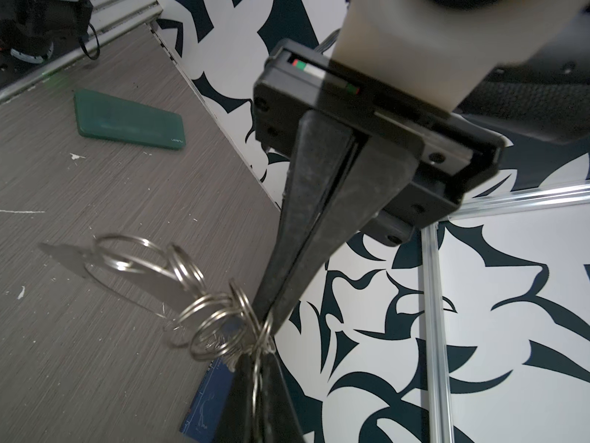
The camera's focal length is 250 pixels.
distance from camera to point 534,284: 56.4 centimeters
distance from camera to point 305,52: 10.9 centimeters
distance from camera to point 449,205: 11.9 centimeters
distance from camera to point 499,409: 46.5 centimeters
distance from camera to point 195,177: 56.0 centimeters
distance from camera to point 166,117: 48.8 centimeters
